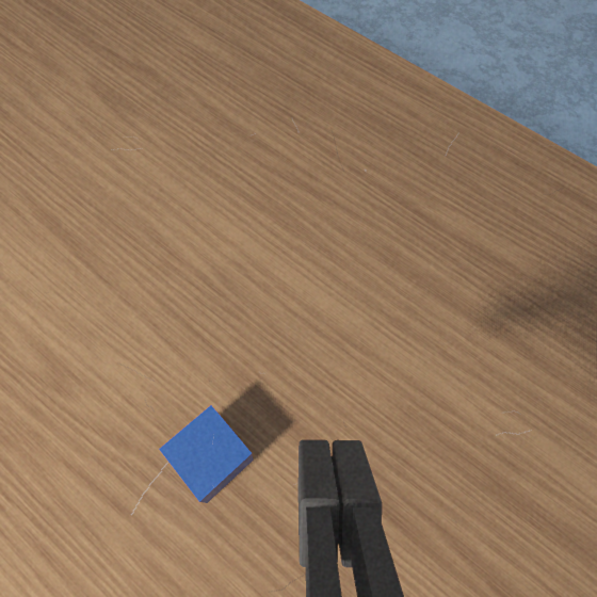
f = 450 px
The distance between the lens and point (304,532) is 88 millimeters.
From where the picture was taken, point (535,106) is about 1289 millimeters away.
Seen from the camera, the block at (207,454) lies at a depth of 215 millimeters.
Of point (340,46) and point (474,399), the one in front from the camera's view is point (474,399).
